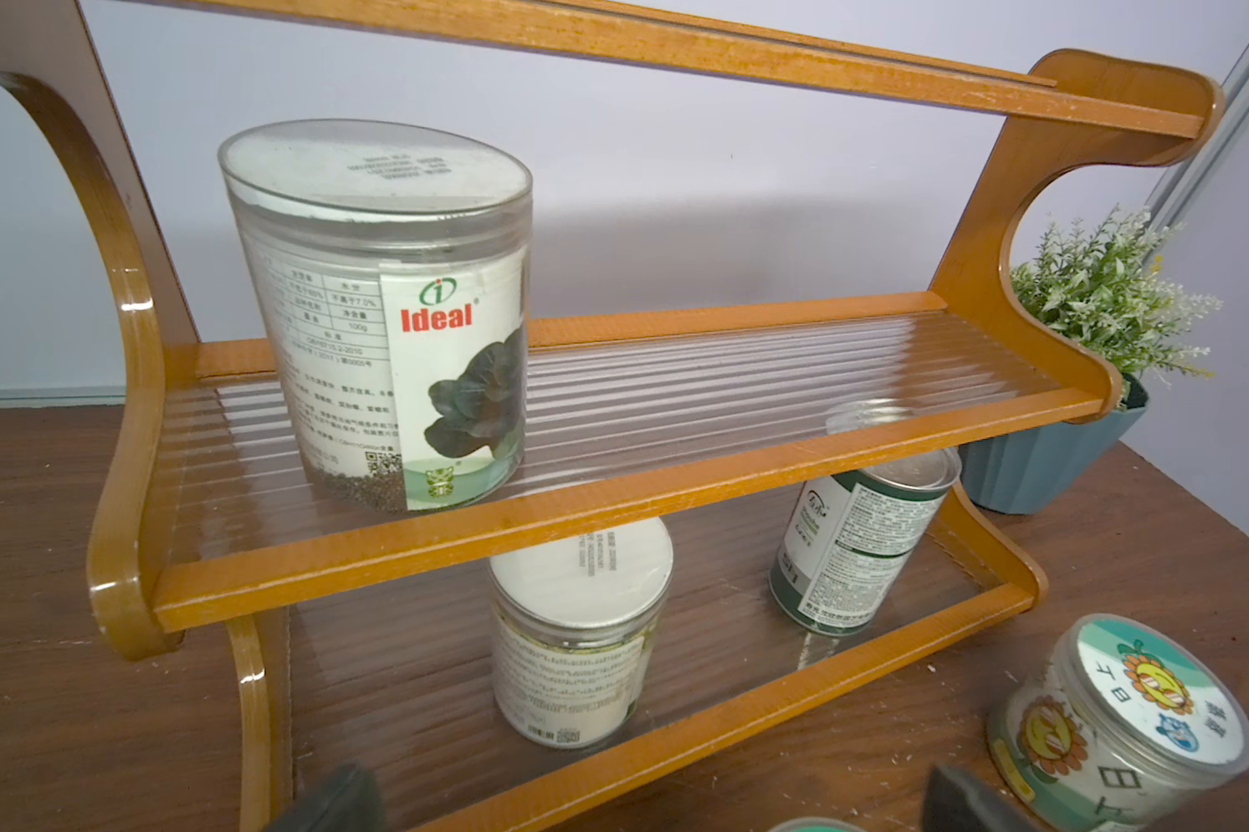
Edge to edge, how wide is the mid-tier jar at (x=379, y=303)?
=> 8 cm
